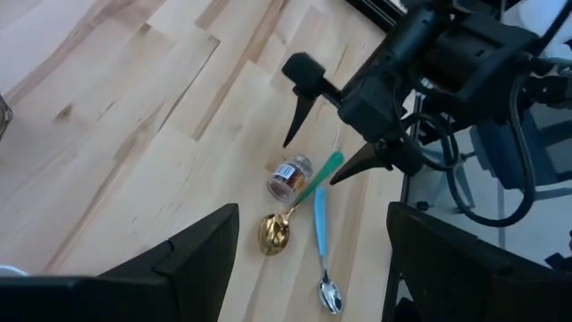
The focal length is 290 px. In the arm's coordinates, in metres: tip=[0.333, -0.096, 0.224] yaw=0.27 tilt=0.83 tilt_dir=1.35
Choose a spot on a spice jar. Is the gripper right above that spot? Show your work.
Spice jar: pixel (292, 173)
Going straight down, the gripper lands at: (195, 252)
Gap right in the image: about 0.096 m
Gap up in the image: about 0.091 m
Image right, in the arm's axes = (cos(yaw), sin(yaw)) = (cos(0.27), sin(0.27)) = (0.964, 0.267)
Image up, in the arm's axes = (-sin(yaw), cos(yaw)) = (-0.267, 0.964)
Move = gap right * image right + gap up * image up = 0.096 * (0.964, 0.267) + 0.091 * (-0.267, 0.964) = (0.068, 0.113) m
Target = tip + move = (0.333, -0.096) + (0.068, 0.113) = (0.401, 0.017) m
Length of the move = sqrt(0.068^2 + 0.113^2) = 0.132 m
Lined up (within 0.02 m)? 0.132 >= 0.02, so no
